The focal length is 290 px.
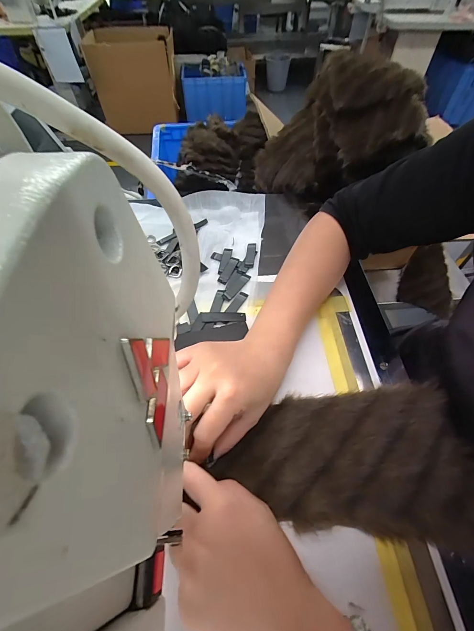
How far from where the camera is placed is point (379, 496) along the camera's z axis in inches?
9.29

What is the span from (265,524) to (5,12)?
9.297ft

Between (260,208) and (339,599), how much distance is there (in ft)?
1.39

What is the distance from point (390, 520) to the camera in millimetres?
230

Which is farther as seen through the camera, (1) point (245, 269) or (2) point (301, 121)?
(2) point (301, 121)

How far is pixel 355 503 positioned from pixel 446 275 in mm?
706

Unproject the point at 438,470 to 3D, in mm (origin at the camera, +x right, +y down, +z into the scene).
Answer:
(167, 128, 246)

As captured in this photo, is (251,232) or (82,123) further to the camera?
(251,232)

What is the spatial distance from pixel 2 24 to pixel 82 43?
0.42 meters

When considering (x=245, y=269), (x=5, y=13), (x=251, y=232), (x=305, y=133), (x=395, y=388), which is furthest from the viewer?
(x=5, y=13)

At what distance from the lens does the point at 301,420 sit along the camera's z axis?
27.1cm

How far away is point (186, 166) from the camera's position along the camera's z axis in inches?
27.74

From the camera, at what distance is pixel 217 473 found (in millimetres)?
244

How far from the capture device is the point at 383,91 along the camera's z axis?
0.42 meters

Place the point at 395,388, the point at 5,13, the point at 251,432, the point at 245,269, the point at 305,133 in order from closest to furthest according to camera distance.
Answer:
the point at 251,432
the point at 395,388
the point at 245,269
the point at 305,133
the point at 5,13

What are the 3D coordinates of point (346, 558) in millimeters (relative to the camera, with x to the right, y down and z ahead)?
(82, 183, 224)

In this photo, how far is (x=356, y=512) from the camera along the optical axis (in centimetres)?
23.3

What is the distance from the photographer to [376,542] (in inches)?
9.08

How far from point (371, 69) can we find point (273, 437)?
54.9 centimetres

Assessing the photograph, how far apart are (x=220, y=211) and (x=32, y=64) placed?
2.61 meters

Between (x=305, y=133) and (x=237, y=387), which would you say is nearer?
(x=237, y=387)

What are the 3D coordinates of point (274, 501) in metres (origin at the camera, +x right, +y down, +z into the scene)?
(0.030, 0.146, 0.235)

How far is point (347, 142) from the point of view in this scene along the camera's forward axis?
441mm
